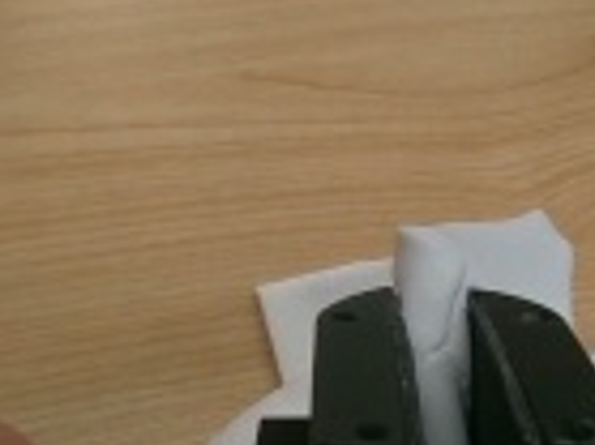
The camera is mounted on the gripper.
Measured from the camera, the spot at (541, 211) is 0.200 meters away.
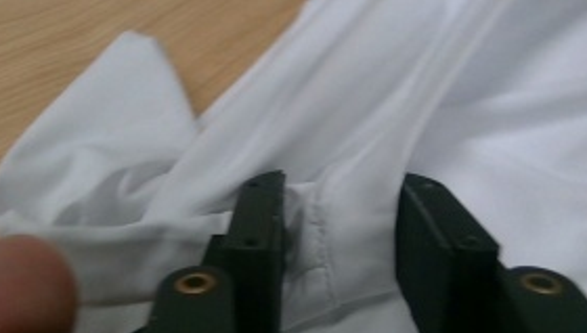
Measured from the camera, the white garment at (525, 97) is 0.122 meters away.
